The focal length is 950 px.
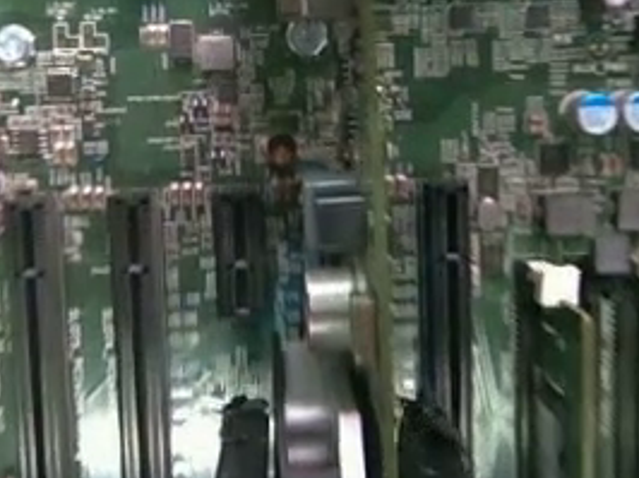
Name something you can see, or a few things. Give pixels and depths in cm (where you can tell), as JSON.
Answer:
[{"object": "gpu", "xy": [320, 399]}, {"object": "green board", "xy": [121, 111], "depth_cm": 18.6}]

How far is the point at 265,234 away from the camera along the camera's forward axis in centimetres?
19.1

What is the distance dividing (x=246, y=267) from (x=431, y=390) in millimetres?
45

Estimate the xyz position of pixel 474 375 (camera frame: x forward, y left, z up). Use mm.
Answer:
(198, -32, -28)

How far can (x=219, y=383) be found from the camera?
19.5 cm

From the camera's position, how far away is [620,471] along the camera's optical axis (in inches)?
7.96

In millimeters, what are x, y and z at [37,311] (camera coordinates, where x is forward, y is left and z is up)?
(189, 56, -14)

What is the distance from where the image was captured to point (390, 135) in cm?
19.0

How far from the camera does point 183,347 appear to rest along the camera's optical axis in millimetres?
194

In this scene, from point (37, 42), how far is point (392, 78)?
0.233 feet

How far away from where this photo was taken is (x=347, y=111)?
0.620 ft

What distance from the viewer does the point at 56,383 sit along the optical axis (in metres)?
0.193

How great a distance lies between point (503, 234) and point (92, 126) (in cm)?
8.6

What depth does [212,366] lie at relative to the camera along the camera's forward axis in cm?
19.5

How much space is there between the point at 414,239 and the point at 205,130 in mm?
47
